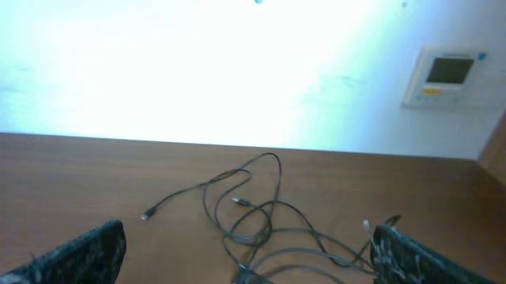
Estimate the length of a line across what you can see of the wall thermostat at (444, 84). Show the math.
True size ≈ 12.7 cm
Edges: (443, 106), (447, 50)
Size in the image = √((447 - 443)² + (106 - 50)²) = 56 px
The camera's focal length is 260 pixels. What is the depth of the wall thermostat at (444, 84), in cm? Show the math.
Depth = focal length · true size / size in the image = 260 · 12.7 / 56 = 59.0 cm
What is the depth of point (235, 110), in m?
0.619
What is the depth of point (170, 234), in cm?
41.4
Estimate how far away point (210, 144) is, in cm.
65.9
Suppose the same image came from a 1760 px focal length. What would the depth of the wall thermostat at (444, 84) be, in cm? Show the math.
Depth = focal length · true size / size in the image = 1760 · 12.7 / 56 = 399.1 cm
